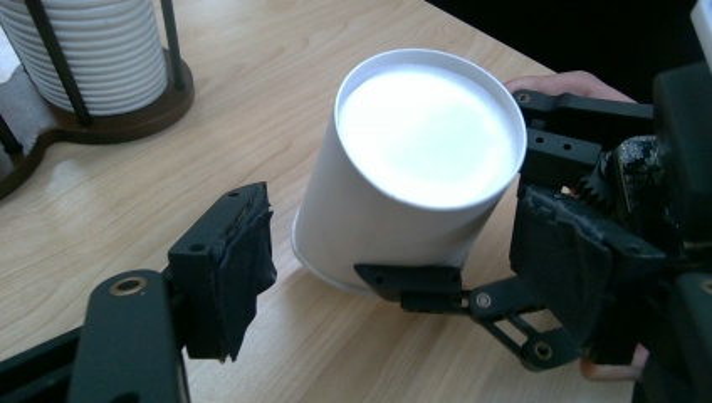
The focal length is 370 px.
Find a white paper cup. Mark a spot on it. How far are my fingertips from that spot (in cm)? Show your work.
Where the fingertips would meet: pixel (388, 208), depth: about 11.2 cm
White paper cup: pixel (424, 146), depth: about 10.8 cm
Forward = object depth - fingertip depth = 10.8 - 11.2 = -0.4 cm
Right of the fingertips: about 1.0 cm
Down from the fingertips: about -1.8 cm
Straight-line distance = sqrt(forward^2 + right^2 + down^2) = sqrt((-0.4)^2 + 1.0^2 + (-1.8)^2) = 2.1 cm
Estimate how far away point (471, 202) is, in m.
0.10
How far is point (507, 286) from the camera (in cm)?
12.4
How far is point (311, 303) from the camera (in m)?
0.19
